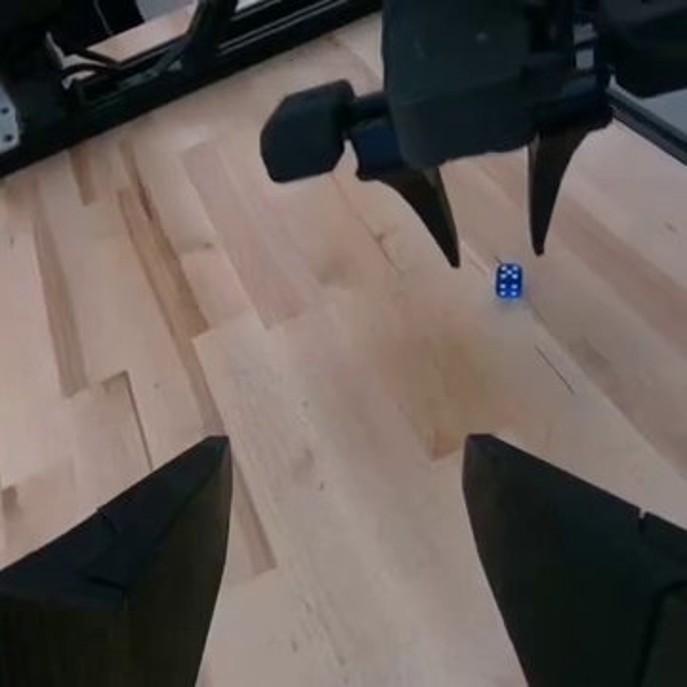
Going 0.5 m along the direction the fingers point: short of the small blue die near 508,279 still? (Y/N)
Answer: N.
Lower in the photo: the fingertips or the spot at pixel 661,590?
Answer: The spot at pixel 661,590.
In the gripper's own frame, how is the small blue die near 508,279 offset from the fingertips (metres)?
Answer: Right by 0.107 m, down by 0.025 m and forward by 0.238 m.
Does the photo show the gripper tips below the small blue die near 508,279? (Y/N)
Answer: Y.
